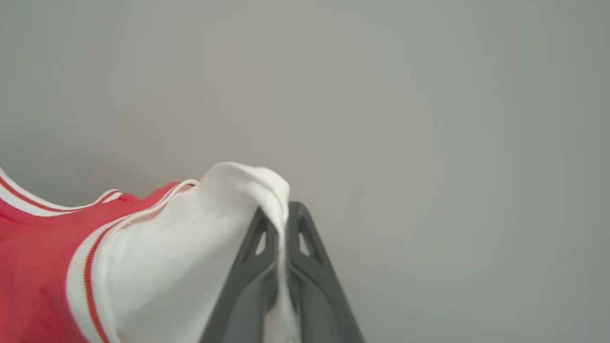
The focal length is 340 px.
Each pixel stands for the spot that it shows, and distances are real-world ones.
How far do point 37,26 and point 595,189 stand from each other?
1.936 feet

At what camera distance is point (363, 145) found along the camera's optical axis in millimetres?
355

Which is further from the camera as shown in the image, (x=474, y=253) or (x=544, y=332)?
(x=544, y=332)

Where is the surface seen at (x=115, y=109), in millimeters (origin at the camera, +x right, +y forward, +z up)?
(-217, 371, 71)

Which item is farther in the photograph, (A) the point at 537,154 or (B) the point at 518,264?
(B) the point at 518,264

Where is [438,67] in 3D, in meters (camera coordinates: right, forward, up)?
(0.114, 0.308, 0.089)

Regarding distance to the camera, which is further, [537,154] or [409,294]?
[409,294]

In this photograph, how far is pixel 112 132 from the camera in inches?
15.26

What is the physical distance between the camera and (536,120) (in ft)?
1.06

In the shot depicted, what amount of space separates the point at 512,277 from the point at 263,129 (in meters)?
0.34

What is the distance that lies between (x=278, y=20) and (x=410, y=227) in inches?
10.29

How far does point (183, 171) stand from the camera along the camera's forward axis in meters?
0.40

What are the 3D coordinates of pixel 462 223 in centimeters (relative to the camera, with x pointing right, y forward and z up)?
(17.0, 38.8, -5.7)

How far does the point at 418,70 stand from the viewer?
0.31m

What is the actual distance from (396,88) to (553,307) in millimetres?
340

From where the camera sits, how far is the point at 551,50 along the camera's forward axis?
29.1 cm

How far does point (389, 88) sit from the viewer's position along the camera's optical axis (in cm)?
32.3

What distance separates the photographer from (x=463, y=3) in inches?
11.06

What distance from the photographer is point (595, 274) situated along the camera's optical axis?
1.308 feet

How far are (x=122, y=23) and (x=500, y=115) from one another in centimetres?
36.8

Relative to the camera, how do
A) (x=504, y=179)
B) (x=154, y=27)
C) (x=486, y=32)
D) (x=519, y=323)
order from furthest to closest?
1. (x=519, y=323)
2. (x=504, y=179)
3. (x=154, y=27)
4. (x=486, y=32)

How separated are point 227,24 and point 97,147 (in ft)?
0.76

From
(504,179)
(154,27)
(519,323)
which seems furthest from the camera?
(519,323)
